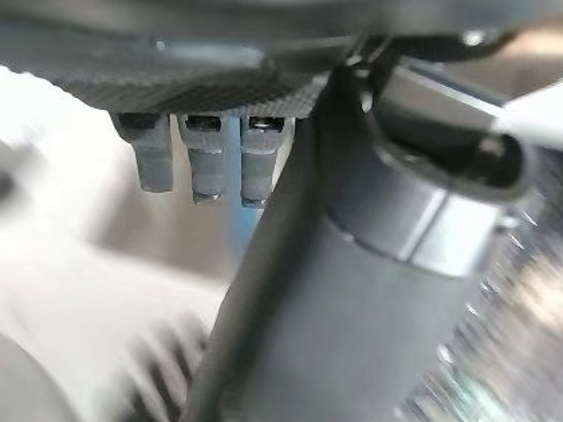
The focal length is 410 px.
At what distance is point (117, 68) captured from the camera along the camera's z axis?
5.7cm

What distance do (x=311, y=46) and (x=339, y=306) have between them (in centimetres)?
3.7

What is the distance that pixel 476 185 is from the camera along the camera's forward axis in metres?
0.054

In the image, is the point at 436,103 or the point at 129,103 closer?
the point at 436,103

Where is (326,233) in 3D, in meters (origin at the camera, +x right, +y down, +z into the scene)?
(0.006, 0.003, 0.059)

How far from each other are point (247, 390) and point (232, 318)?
14 mm

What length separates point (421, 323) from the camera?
0.203 feet

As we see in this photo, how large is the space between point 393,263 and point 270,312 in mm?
24

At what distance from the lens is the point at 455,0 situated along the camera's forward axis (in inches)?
1.78

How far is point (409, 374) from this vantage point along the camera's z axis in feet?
0.226

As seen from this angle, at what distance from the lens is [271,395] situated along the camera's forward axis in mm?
75

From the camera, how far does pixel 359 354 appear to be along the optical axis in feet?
0.215

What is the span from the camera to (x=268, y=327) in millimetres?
70

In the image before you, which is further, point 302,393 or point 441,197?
point 302,393

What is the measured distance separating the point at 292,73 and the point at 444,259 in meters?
0.033

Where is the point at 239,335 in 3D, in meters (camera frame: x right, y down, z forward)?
(-0.008, 0.024, 0.076)

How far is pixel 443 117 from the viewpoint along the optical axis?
0.186 feet

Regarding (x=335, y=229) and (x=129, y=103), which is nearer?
(x=335, y=229)

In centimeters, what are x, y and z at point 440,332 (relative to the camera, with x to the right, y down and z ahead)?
(2.5, 1.9, 6.5)

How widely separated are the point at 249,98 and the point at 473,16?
0.038 metres
